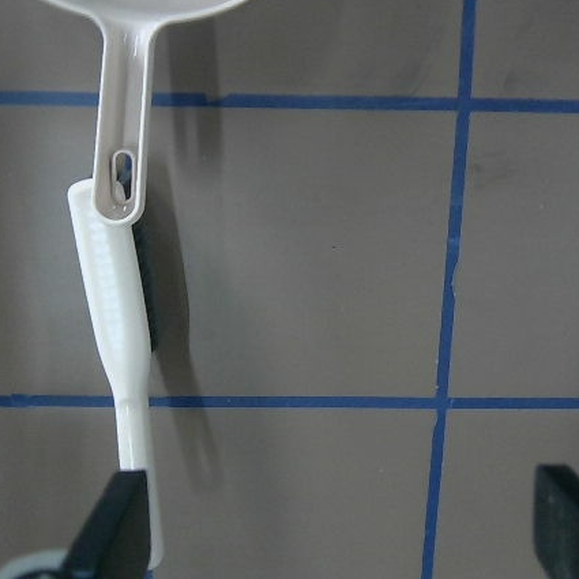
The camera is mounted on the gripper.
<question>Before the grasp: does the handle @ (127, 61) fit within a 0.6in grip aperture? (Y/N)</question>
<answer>N</answer>
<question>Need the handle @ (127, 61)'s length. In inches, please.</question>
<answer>My estimate is 4.7in.</answer>
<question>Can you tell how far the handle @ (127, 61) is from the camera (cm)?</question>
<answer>Somewhere near 38.6cm.</answer>
